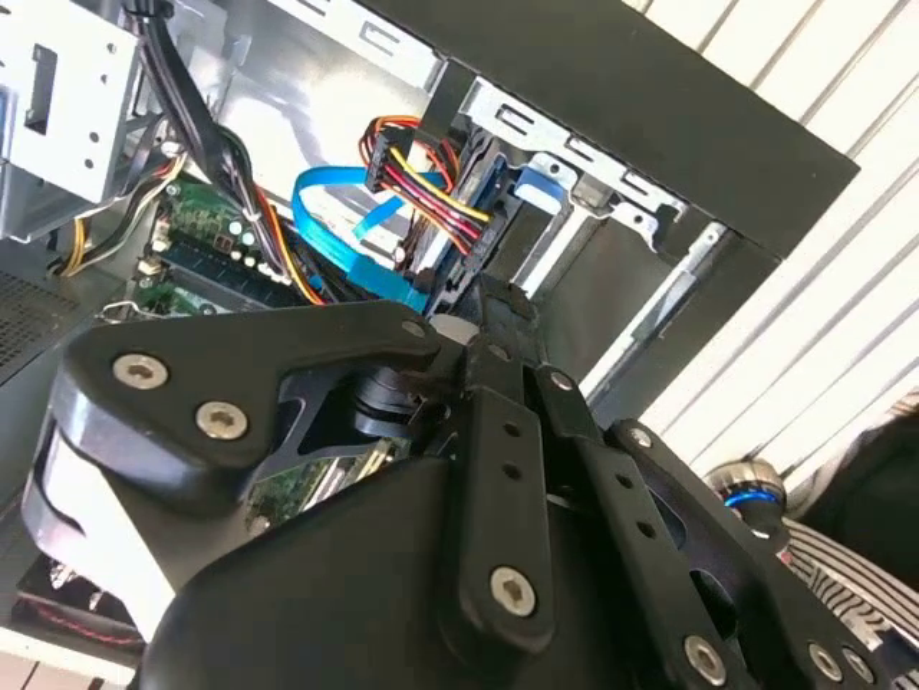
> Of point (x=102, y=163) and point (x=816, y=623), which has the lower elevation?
Point (x=102, y=163)
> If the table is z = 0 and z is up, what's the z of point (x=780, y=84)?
Approx. 0.0 inches
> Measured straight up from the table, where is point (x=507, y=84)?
Approx. 6.9 inches
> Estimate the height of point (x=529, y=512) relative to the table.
Approx. 11.9 inches
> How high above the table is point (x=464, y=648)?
Approx. 12.7 inches
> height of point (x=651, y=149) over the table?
Approx. 6.9 inches
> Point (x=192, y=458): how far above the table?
Approx. 12.2 inches
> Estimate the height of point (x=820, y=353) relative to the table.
Approx. 0.0 inches
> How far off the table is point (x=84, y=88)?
Approx. 6.5 inches
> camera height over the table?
Approx. 14.2 inches
